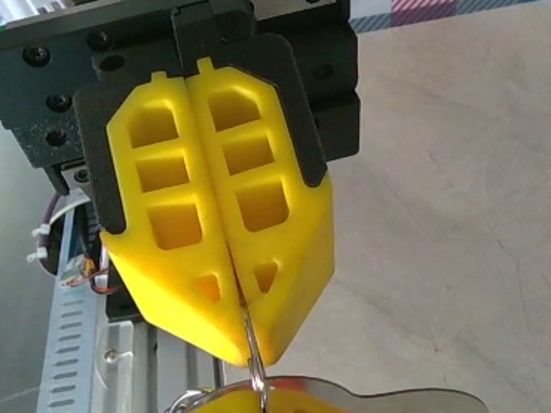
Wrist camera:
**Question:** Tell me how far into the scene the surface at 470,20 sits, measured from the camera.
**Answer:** About 0.699 m.

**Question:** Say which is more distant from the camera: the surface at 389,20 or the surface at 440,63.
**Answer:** The farther one is the surface at 389,20.

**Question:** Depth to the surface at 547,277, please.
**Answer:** The surface at 547,277 sits about 0.440 m away.

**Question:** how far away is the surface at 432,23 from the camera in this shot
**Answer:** Its depth is about 0.703 m.

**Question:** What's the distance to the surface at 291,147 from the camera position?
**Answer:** Around 0.127 m.

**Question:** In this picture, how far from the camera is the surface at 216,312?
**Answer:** Somewhere near 0.114 m.

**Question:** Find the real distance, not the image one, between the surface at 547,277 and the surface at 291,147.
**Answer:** Roughly 0.377 m.

